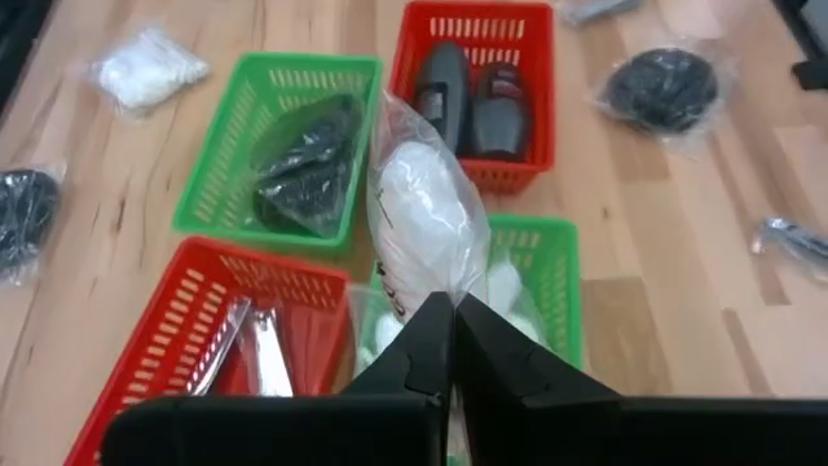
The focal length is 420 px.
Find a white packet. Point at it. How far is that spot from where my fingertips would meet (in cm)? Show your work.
Where the fingertips would meet: pixel (455, 310), depth: about 11.0 cm
White packet: pixel (150, 69), depth: about 37.7 cm
Ahead = object depth - fingertip depth = 37.7 - 11.0 = 26.7 cm
Right of the fingertips: about -25.2 cm
Down from the fingertips: about -17.2 cm
Straight-line distance = sqrt(ahead^2 + right^2 + down^2) = sqrt(26.7^2 + (-25.2)^2 + (-17.2)^2) = 40.5 cm
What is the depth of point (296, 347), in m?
0.278
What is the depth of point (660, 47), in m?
0.365
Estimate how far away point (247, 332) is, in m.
0.280
